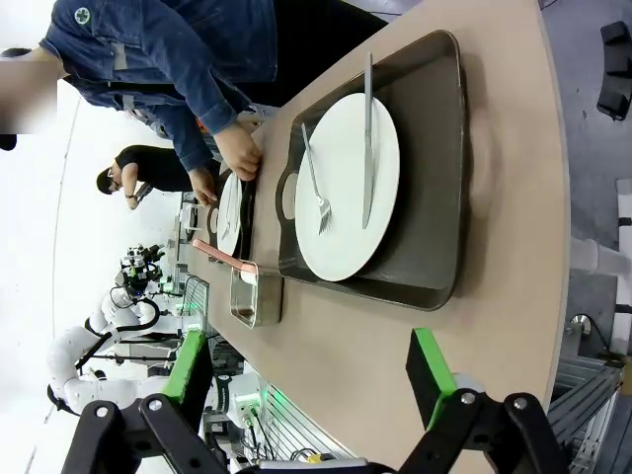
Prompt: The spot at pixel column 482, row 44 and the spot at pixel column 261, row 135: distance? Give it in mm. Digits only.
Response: 668

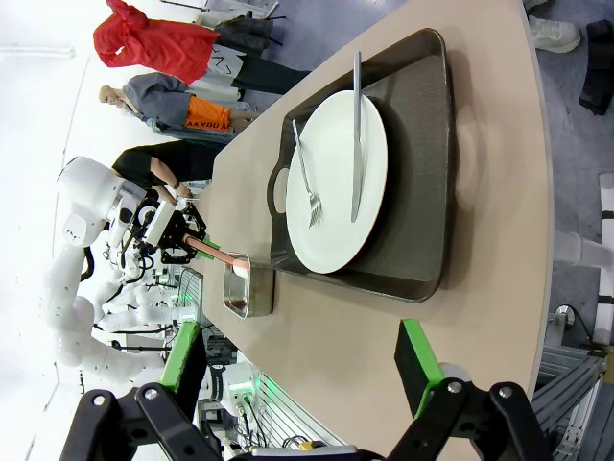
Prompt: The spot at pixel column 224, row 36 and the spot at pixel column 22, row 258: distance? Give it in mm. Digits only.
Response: 3830

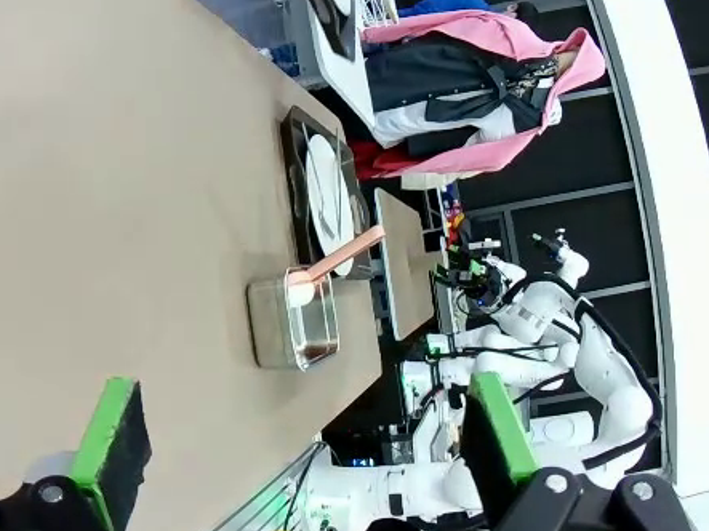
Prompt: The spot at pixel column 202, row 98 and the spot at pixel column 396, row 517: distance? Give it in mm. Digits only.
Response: 865

